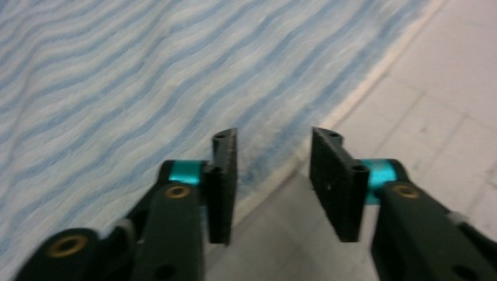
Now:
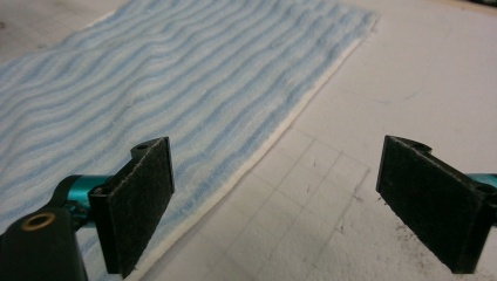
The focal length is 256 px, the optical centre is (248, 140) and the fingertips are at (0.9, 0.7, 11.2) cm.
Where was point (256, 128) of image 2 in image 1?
[338, 72]
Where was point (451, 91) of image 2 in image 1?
out of view
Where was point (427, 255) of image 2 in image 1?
out of view
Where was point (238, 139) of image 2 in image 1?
[312, 87]
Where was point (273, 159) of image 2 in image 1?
[363, 119]
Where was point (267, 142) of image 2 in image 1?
[354, 93]
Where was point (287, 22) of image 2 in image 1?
out of view
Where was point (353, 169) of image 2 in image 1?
[484, 140]
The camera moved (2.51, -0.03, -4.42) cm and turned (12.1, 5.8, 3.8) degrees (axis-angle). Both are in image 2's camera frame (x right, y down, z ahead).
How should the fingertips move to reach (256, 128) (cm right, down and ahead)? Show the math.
In image 1: (338, 72)
Lens distortion: small
Corrected for the turn = (338, 72) rotated by (-12.1, -5.8, -3.8) degrees = (305, 124)
Parallax in x = 305 - 256 = 49 px
Pixels from centre = 305 - 248 = 57 px
Depth = (focal length * move right - pixels from centre * move ahead) / parallax = (256 * 2.51 - 57 * (-4.42)) / 49 = (642.56 - (-251.94)) / 49 = 894.5 / 49 = 18.3 cm
Right of the camera = (x - centre x) * depth / focal length = (256 - 248) * 18.3 / 256 = 0.6 cm
Down from the camera = (y - centre y) * depth / focal length = (128 - 140) * 18.3 / 256 = -0.9 cm
From the fingertips = (right, down, depth) - fingertips = (0.6, -0.9, 18.3) - (0.9, 0.7, 11.2) = (-0.3, -1.6, 7.1) cm
Would closing now pinch that exact spot? no
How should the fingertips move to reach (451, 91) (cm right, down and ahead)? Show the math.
In image 1: out of view, so can't triangulate
Depth by eye: about 20.1 cm
Right of the camera: about 16.2 cm
Down from the camera: about -3.8 cm
From the fingertips = (right, down, depth) - fingertips = (16.2, -3.8, 20.1) - (0.9, 0.7, 11.2) = (15.3, -4.5, 8.9) cm
Would closing now pinch that exact spot? no
